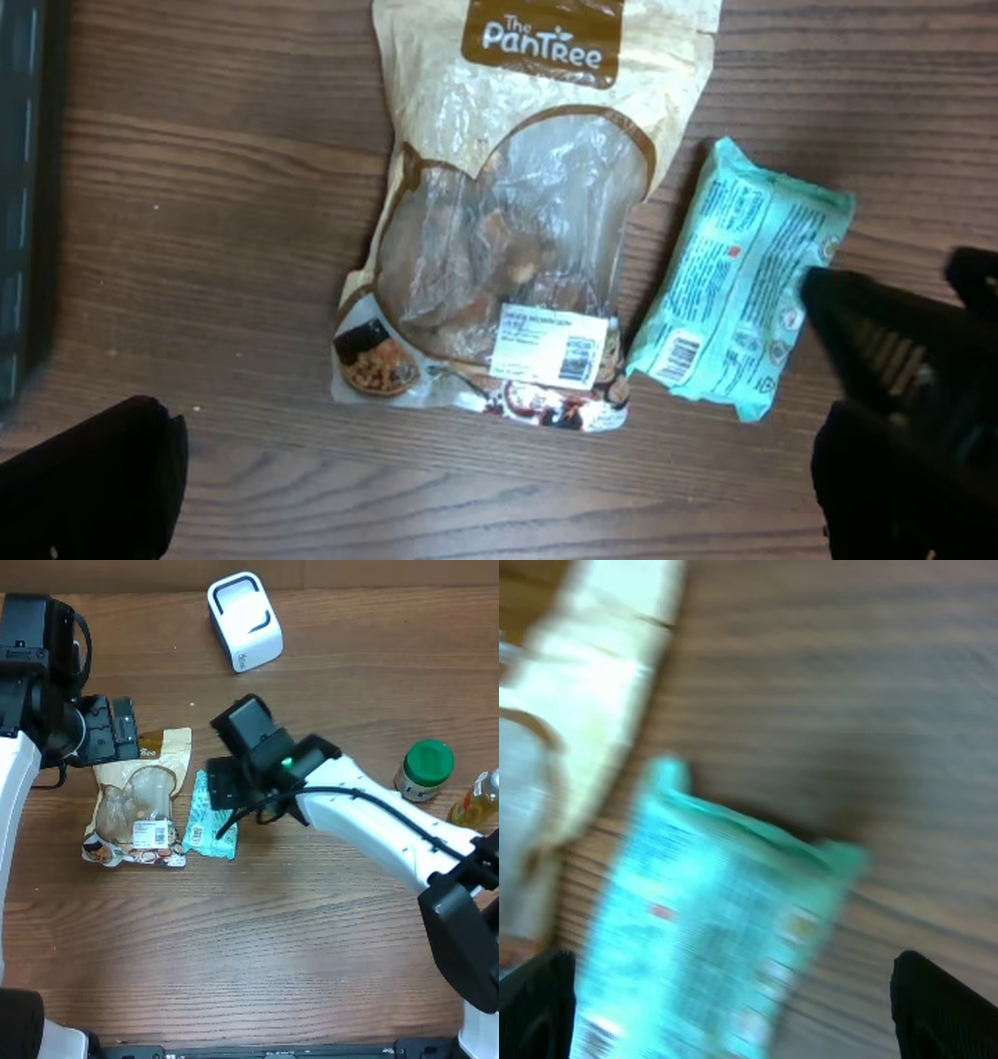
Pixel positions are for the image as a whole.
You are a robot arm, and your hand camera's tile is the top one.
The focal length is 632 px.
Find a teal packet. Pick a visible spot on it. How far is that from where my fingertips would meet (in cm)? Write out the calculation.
Where the fingertips would meet: at (477, 436), depth ~ 9.5 cm
Teal packet: at (738, 288), depth ~ 30.0 cm
Forward = object depth - fingertip depth = 30.0 - 9.5 = 20.5 cm
Right of the fingertips ~ 12.3 cm
Down from the fingertips ~ 0.2 cm
Straight-line distance = sqrt(forward**2 + right**2 + down**2) = sqrt(20.5**2 + 12.3**2 + 0.2**2) = 23.9 cm
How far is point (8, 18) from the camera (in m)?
0.23
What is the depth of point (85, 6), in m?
0.30
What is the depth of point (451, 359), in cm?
29.4
